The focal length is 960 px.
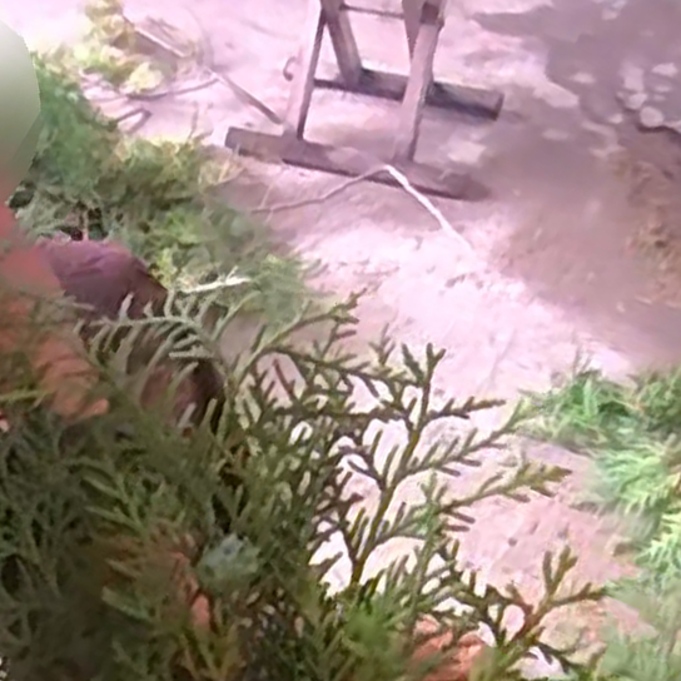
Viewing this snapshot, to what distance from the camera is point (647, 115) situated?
1.323 m

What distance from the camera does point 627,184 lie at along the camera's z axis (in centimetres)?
125.8

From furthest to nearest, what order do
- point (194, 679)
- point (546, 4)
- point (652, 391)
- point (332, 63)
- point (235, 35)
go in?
1. point (546, 4)
2. point (235, 35)
3. point (332, 63)
4. point (652, 391)
5. point (194, 679)

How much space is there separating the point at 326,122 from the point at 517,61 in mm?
354

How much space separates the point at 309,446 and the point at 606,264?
3.141 feet

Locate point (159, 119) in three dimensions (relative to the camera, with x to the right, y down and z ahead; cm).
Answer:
(-25.1, -30.7, 131.3)

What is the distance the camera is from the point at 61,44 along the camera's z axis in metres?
1.403

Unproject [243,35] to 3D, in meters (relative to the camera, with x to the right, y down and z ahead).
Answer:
(-0.148, -0.463, 1.446)

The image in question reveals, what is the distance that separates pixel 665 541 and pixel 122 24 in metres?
1.035

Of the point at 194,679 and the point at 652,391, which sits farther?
the point at 652,391

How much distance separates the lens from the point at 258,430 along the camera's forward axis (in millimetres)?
193

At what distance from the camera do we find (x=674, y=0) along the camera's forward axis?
179.9cm

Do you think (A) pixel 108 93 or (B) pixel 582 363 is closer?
(B) pixel 582 363

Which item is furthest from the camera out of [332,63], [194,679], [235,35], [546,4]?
[546,4]

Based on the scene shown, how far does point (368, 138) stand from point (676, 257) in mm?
399

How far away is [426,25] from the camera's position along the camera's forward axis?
1.148 metres

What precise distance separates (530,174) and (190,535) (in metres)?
1.143

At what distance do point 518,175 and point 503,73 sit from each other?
0.269 metres

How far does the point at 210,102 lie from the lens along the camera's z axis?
1293 millimetres

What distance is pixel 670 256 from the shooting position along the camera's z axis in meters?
1.100

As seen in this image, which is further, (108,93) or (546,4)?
(546,4)

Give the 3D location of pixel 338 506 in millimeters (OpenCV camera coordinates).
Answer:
(0, 33, 193)

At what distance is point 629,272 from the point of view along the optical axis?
3.544 feet
